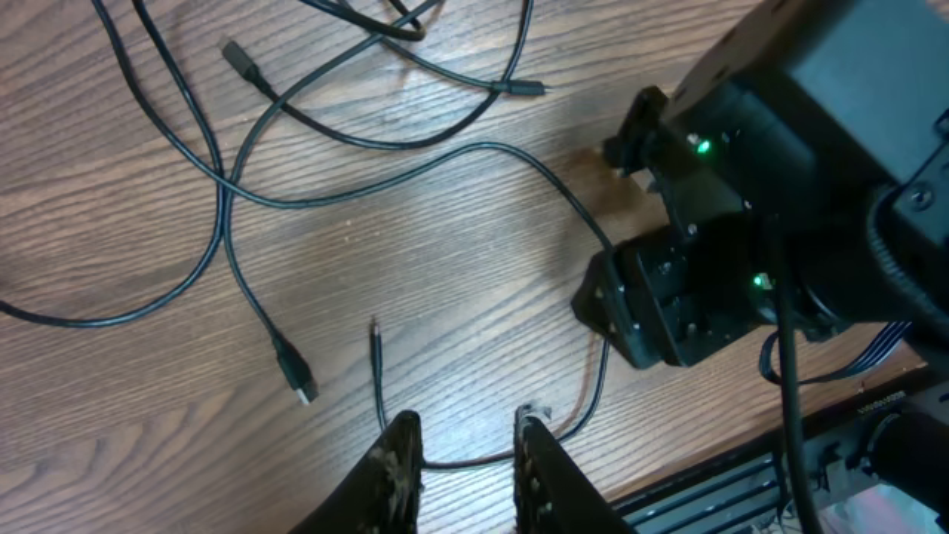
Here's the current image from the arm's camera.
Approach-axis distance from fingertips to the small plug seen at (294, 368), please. 7.4 inches
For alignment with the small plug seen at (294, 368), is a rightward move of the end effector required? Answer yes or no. no
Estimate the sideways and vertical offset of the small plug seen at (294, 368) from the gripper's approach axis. left 4.8 inches, down 5.1 inches
